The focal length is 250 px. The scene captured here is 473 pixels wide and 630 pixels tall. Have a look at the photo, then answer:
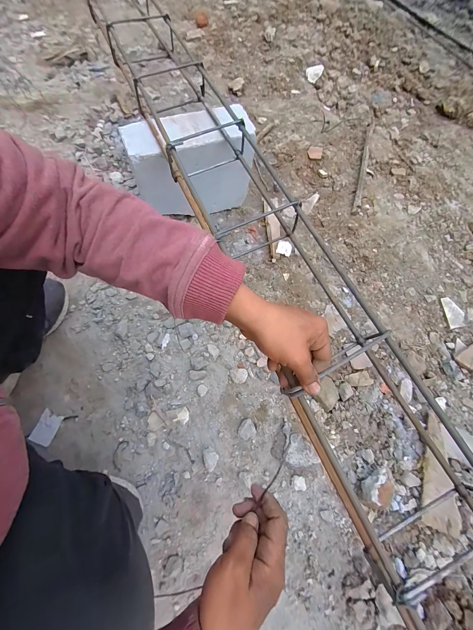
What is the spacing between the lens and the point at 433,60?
106.8 cm

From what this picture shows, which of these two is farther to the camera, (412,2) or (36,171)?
(412,2)

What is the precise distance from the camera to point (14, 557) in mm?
142

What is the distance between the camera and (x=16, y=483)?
160 mm

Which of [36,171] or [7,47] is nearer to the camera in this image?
[36,171]

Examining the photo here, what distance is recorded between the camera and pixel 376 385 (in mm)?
537

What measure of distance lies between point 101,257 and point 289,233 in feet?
0.981

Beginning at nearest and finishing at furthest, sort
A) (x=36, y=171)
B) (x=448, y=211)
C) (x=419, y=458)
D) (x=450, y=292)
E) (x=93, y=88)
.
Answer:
(x=36, y=171) → (x=419, y=458) → (x=450, y=292) → (x=448, y=211) → (x=93, y=88)

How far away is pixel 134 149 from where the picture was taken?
0.472 m

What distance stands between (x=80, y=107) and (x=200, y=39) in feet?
2.015

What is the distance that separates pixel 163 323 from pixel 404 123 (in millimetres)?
1091

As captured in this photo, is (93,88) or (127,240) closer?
(127,240)

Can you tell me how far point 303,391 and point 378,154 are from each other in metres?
0.839

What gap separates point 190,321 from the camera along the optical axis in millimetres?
573

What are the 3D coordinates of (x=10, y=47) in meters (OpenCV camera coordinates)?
(-0.883, -1.044, 0.944)

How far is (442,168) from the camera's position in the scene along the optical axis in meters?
0.800

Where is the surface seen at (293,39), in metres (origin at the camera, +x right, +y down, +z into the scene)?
(0.240, -1.173, 1.044)

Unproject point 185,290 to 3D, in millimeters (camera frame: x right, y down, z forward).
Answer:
(-47, -23, 233)

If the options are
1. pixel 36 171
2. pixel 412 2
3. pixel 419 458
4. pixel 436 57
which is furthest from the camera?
pixel 412 2

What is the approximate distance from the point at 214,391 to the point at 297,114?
943 mm

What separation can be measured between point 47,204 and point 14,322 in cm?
31.6

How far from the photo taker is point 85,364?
0.530 meters

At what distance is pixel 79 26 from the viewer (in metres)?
1.004
